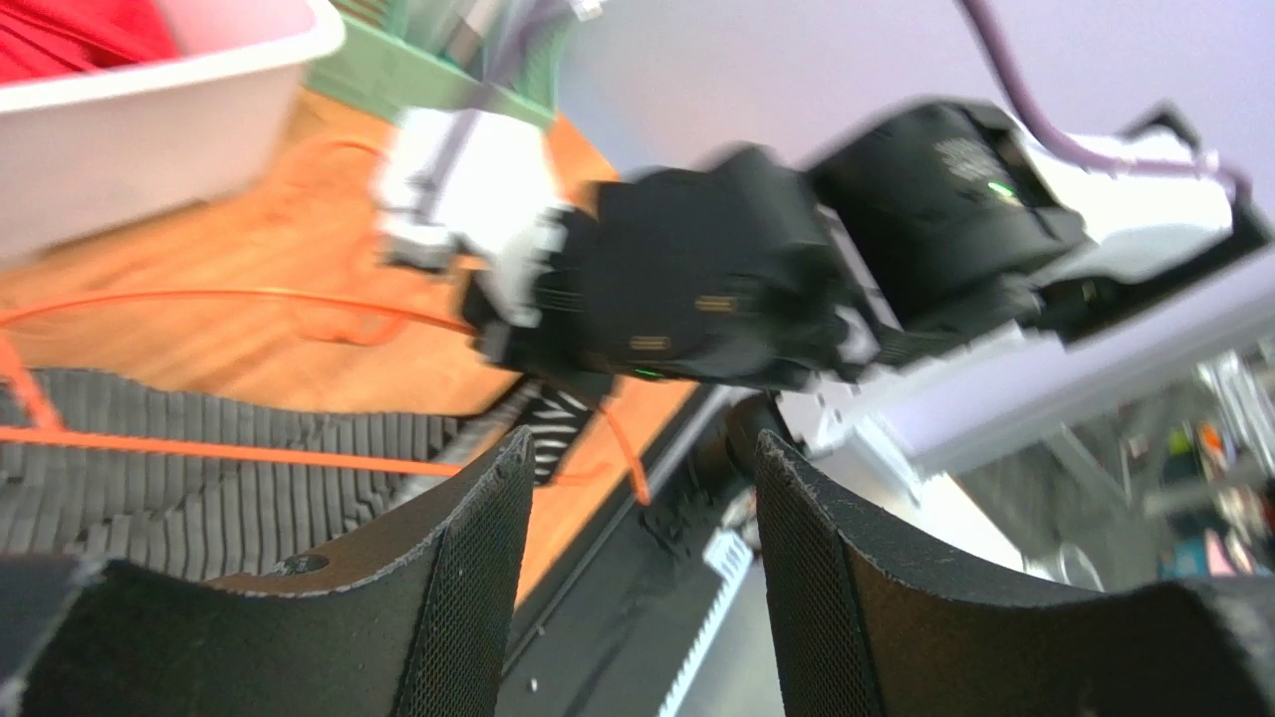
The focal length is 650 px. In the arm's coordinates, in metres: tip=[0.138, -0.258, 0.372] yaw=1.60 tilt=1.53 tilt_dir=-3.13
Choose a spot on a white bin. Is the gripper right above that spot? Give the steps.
White bin: at (139, 140)
Spot straight below the gripper: (328, 693)
Gap right in the picture ≈ -0.208 m
Gap up in the picture ≈ 0.258 m
Picture right, in the arm's axes = (cos(yaw), sin(yaw)) = (cos(1.60), sin(1.60)) = (-0.029, 1.000)
Picture up, in the arm's axes = (-sin(yaw), cos(yaw)) = (-1.000, -0.029)
Move = gap right × picture right + gap up × picture up = -0.208 × (-0.029, 1.000) + 0.258 × (-1.000, -0.029) = (-0.252, -0.215) m
New position = tip + move = (0.138, -0.258) + (-0.252, -0.215) = (-0.114, -0.473) m
Distance to move = √((-0.252)² + (-0.215)²) = 0.331 m
Lined up (within 0.02 m)? 0.331 ≥ 0.02, so no
